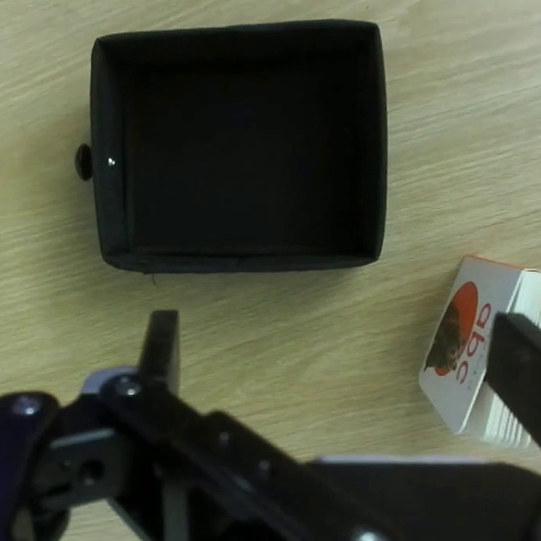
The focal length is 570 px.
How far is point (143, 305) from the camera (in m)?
0.41
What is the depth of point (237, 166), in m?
0.39
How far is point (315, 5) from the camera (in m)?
0.38
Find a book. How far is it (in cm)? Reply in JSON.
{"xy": [496, 288], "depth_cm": 29.9}
